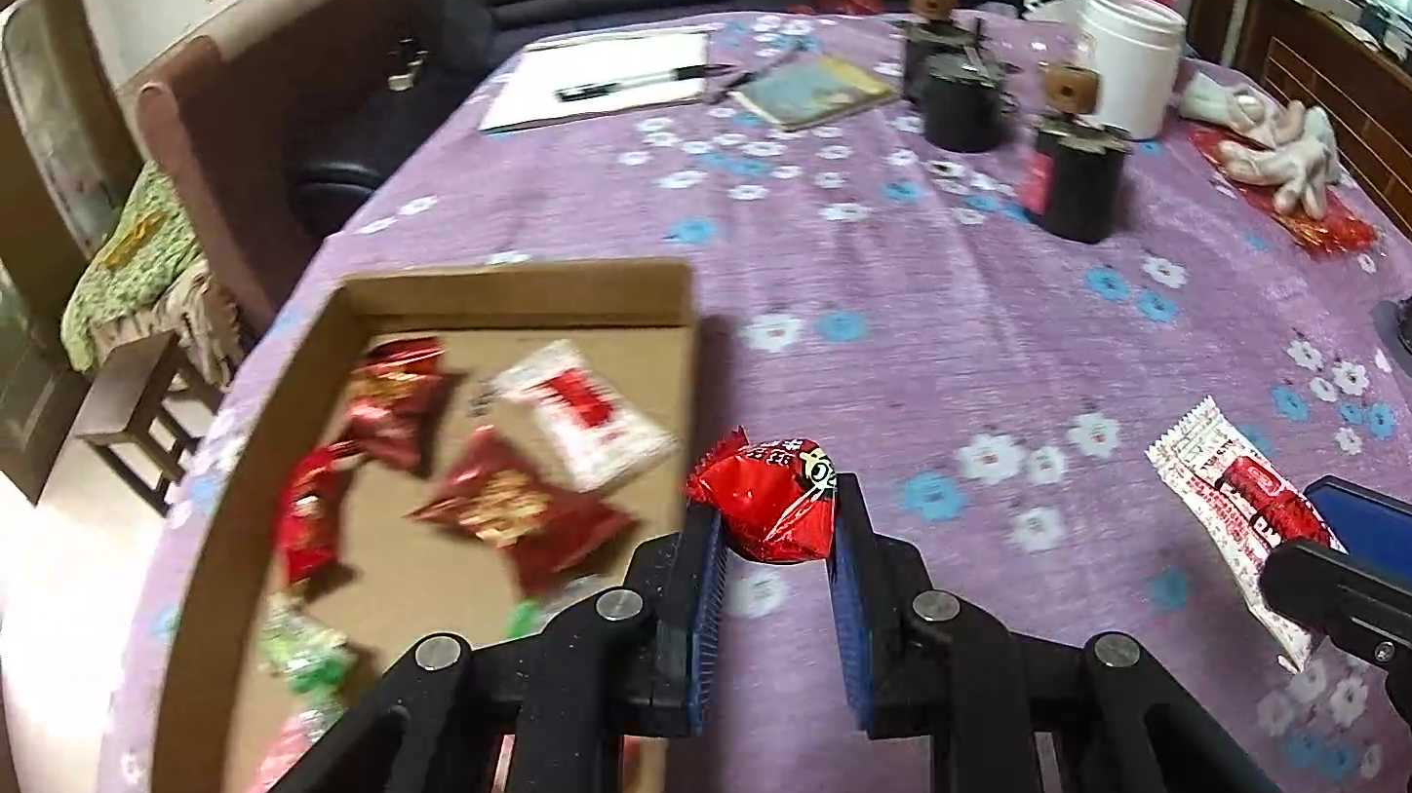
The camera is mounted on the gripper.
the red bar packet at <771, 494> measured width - 0.028 m
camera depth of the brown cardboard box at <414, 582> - 0.187 m
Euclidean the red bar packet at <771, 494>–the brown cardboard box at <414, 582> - 0.171 m
